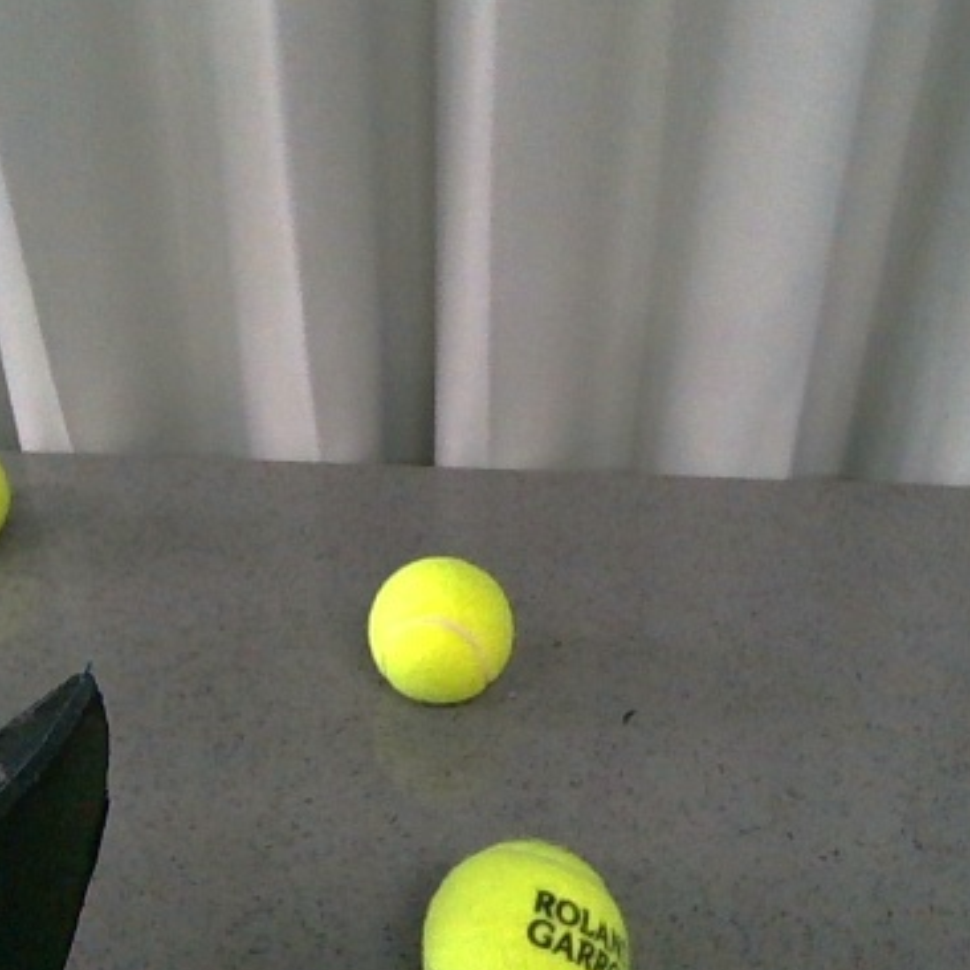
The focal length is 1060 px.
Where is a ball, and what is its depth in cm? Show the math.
Location: (528, 950)
Opposite edges: (425, 952), (629, 952)
Apparent size = 629 - 425 = 204 px
Physical size ≈ 6.5 cm
Depth = focal length * physical size / apparent size = 1060 * 6.5 / 204 = 33.8 cm
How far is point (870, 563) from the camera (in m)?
0.62
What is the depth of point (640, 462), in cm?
73.2
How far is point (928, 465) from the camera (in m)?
0.71
